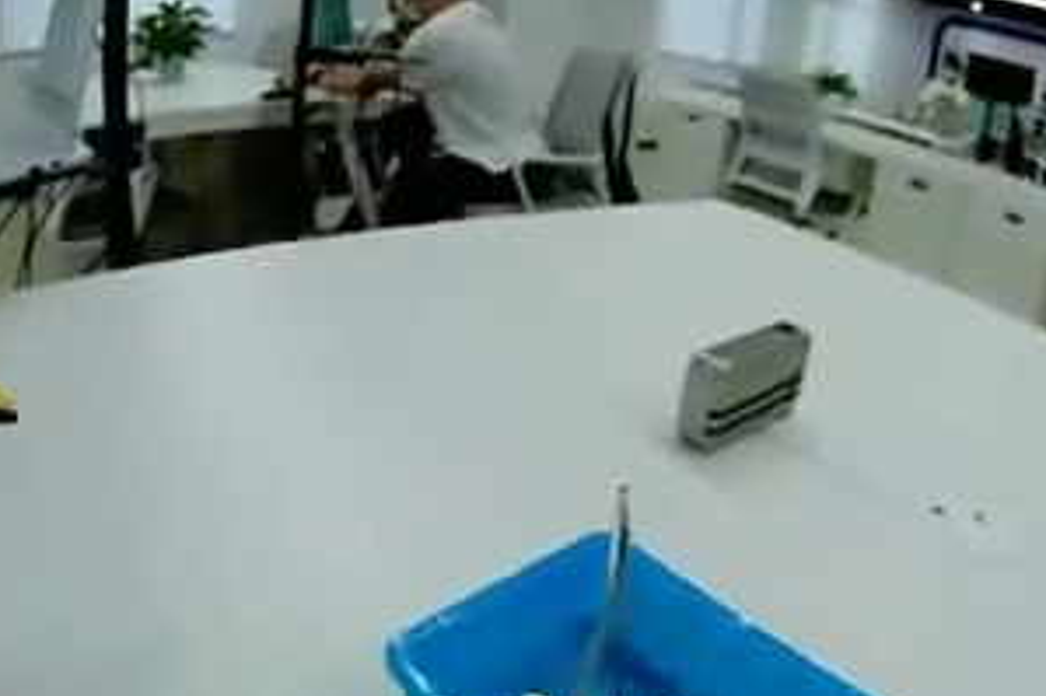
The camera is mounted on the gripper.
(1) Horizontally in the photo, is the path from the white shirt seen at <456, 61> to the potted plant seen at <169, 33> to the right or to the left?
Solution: Left
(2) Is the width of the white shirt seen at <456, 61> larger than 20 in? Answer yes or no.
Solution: No
